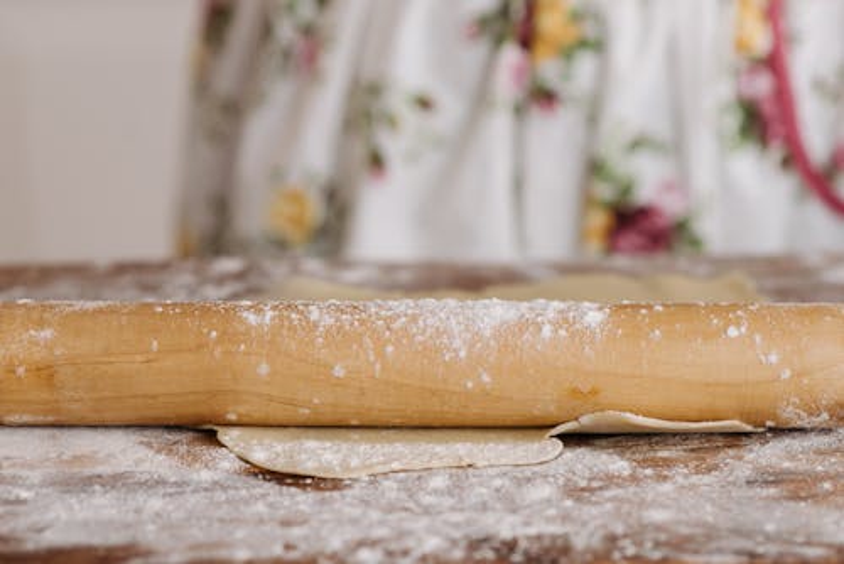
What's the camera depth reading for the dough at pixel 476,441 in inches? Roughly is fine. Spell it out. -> Twenty-eight inches.
